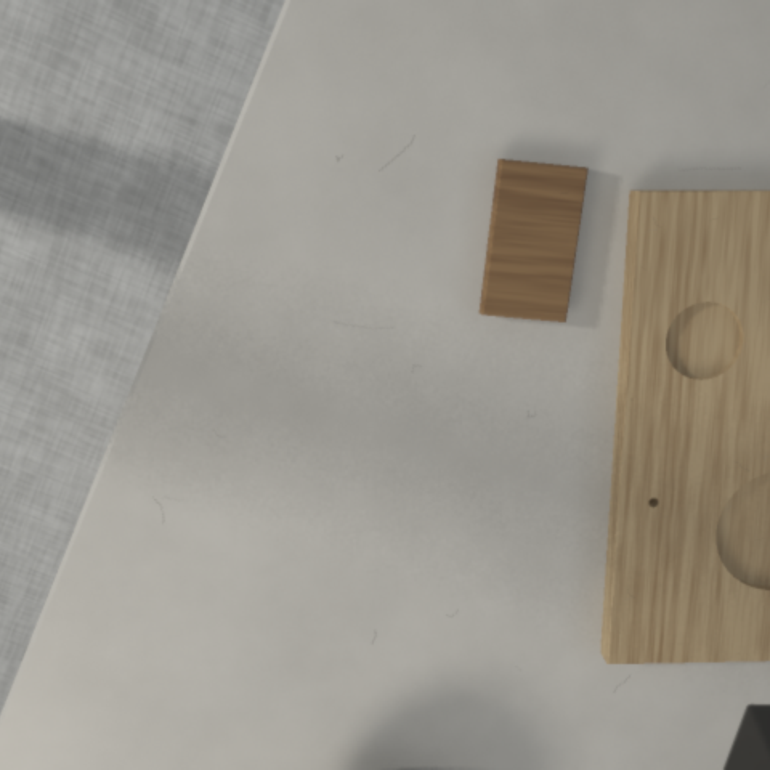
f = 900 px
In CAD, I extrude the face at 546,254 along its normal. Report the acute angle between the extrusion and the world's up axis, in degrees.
0

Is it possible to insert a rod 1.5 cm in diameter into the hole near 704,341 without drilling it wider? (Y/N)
Y

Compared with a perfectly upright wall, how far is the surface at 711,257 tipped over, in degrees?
90

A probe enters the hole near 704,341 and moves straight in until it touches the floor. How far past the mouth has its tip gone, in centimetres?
0.3

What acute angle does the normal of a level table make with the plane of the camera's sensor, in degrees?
77

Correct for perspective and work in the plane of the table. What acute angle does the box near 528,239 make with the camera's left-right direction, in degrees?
84

